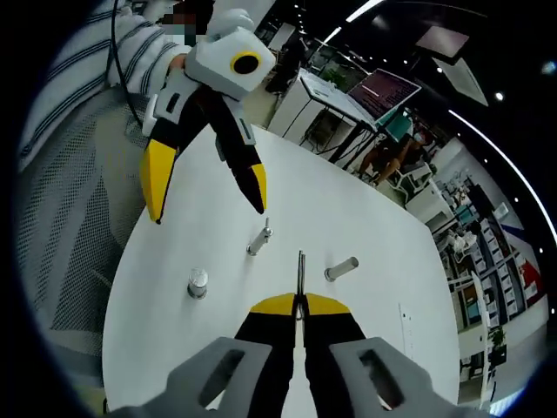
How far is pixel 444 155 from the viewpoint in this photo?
3.819 meters

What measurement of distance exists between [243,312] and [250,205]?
18.0cm

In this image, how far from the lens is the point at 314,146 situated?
2232mm

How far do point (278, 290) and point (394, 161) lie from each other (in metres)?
2.047

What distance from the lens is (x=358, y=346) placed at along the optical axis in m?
0.051

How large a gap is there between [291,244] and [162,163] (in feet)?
0.843

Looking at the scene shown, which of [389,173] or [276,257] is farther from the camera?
[389,173]

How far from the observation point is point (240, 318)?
0.206 metres

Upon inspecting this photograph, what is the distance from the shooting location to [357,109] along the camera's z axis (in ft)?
2.006

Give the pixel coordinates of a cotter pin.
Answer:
(299, 273)

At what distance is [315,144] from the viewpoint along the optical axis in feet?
7.464

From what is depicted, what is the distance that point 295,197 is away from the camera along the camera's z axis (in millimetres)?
396

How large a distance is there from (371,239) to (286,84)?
342.3 cm

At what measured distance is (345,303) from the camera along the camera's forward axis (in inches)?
11.75

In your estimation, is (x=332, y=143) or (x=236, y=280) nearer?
(x=236, y=280)

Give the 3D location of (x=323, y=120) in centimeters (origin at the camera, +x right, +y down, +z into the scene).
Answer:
(42.3, -119.5, 213.8)

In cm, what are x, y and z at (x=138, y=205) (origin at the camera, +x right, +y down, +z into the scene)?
(-24.2, -1.2, 22.1)

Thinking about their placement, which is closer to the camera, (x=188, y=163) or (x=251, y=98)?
(x=188, y=163)
